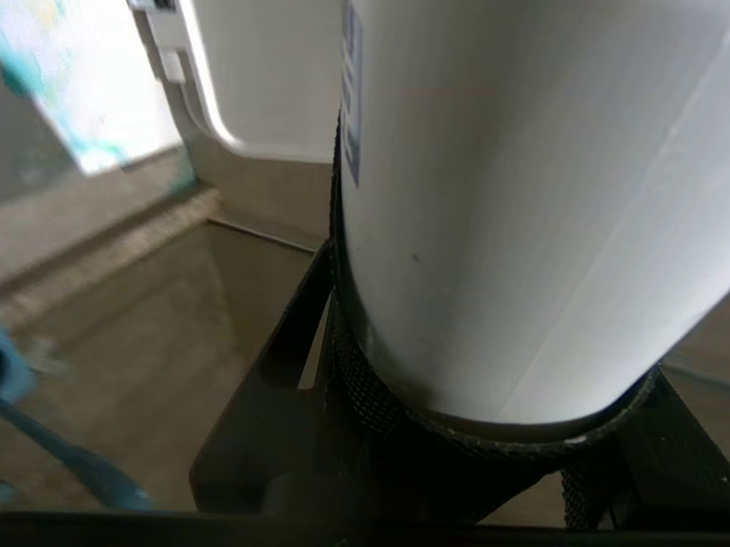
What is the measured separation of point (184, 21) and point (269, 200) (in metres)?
0.524

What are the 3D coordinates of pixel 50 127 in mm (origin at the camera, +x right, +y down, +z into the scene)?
(-183, -85, 296)

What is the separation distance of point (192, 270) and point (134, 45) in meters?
0.523

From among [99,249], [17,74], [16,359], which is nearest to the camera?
[17,74]

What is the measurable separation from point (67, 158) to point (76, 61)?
0.057 meters

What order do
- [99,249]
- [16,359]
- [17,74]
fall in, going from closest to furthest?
[17,74] → [16,359] → [99,249]

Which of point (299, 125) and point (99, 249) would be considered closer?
point (299, 125)

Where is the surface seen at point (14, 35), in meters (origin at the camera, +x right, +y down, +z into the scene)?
(-0.184, -0.126, 0.270)

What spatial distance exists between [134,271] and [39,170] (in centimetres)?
54.3

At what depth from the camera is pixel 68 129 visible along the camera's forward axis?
0.305 meters

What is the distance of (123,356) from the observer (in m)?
0.660

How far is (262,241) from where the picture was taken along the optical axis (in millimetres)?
866

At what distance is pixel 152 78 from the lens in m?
0.340

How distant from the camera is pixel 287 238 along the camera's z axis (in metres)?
0.862

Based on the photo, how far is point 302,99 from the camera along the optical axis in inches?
12.73

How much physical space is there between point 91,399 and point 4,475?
0.362ft

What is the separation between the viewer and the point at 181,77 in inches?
13.64

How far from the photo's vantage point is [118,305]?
2.437ft

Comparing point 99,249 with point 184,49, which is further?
point 99,249

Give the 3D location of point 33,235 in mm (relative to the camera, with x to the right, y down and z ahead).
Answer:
(-461, -53, 711)

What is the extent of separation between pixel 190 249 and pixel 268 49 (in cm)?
59.9

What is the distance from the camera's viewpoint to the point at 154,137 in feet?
1.161

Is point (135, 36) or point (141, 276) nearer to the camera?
point (135, 36)
